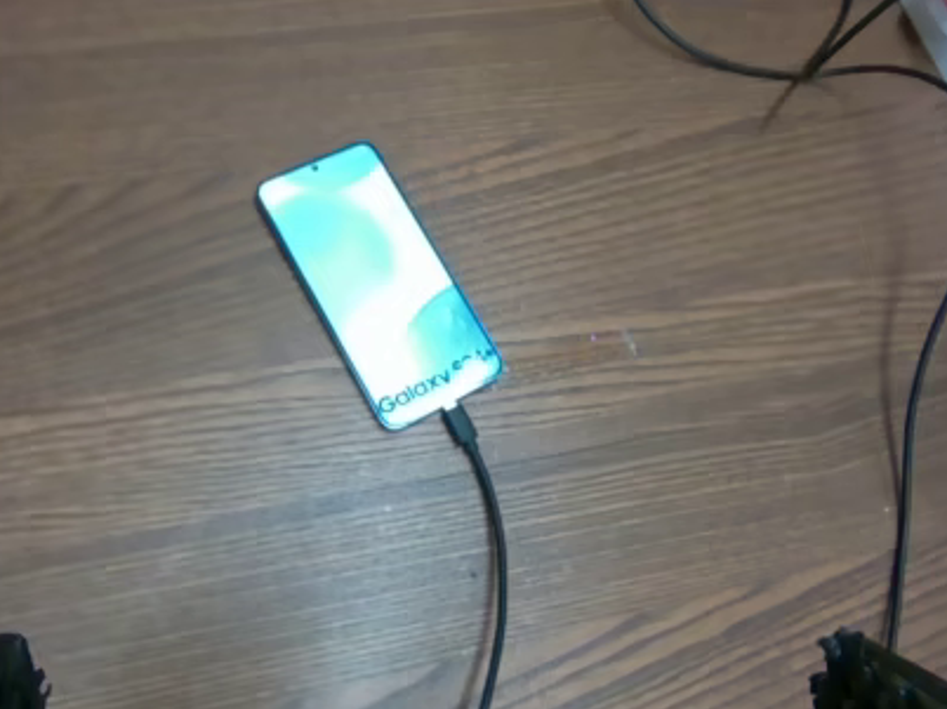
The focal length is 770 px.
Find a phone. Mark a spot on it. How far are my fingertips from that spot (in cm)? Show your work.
Where the fingertips would meet: at (401, 680), depth ≈ 9.5 cm
Phone: at (389, 300), depth ≈ 41.3 cm
Forward = object depth − fingertip depth = 41.3 − 9.5 = 31.8 cm
Right of the fingertips ≈ -1.0 cm
Down from the fingertips ≈ -9.2 cm
Total distance = √(forward² + right² + down²) = √(31.8² + (-1.0)² + (-9.2)²) = 33.1 cm
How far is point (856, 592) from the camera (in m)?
0.418
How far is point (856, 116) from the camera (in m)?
0.510
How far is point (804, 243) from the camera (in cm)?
47.5
